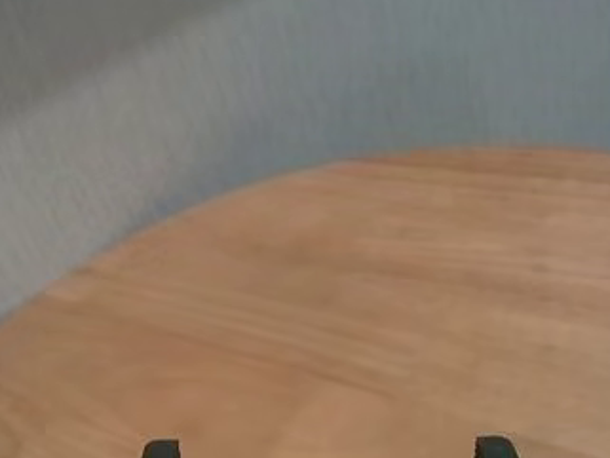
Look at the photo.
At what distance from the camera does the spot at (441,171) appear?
52.0 centimeters
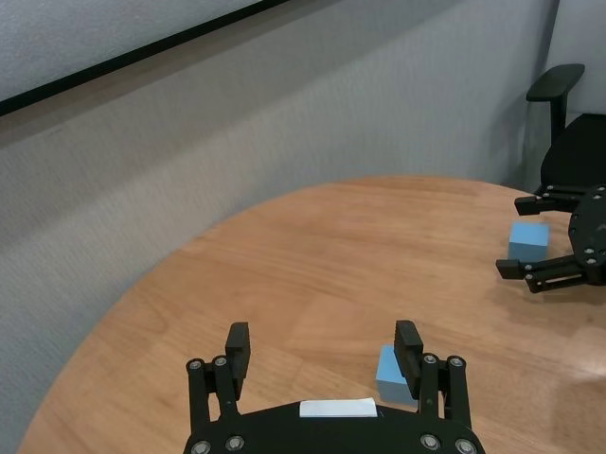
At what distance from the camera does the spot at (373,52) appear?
66.2 centimeters
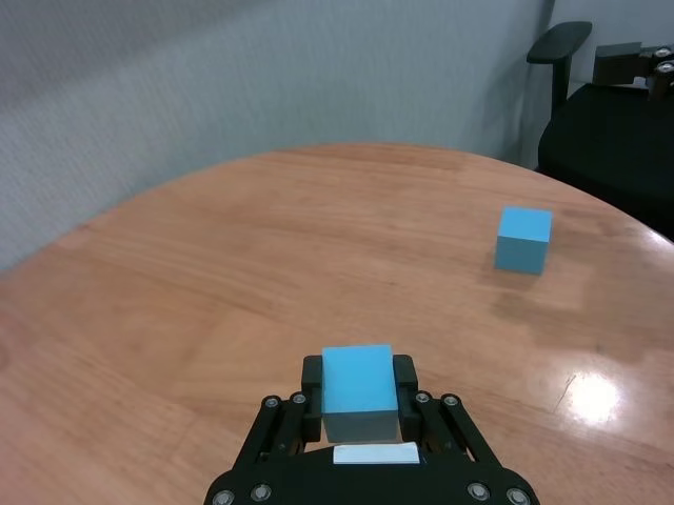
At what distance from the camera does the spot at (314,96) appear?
59.5 centimeters
